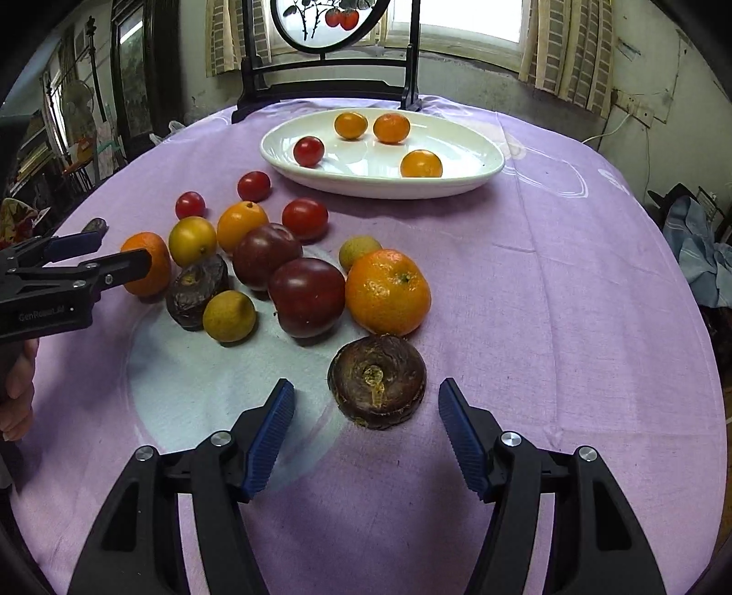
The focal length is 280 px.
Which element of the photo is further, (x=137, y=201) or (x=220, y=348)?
(x=137, y=201)

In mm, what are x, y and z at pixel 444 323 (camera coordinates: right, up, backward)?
(42, -6, -152)

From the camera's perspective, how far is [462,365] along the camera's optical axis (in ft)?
0.444

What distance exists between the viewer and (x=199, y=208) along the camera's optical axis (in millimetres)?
205

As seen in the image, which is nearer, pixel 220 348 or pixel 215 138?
pixel 220 348

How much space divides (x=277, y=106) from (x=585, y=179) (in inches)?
23.62

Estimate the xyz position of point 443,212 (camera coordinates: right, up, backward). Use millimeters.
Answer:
(62, 81, -216)

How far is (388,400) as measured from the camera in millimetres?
107

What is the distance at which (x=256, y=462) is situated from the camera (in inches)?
2.76

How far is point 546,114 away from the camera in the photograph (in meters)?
0.694

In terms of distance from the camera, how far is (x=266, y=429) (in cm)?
8.3

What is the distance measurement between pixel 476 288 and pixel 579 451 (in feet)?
0.399

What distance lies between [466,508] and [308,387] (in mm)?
91

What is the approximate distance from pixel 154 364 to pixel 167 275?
6.5cm

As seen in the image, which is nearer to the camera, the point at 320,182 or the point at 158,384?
the point at 158,384

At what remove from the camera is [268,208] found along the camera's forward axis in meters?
0.219

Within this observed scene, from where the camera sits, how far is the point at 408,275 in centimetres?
12.7
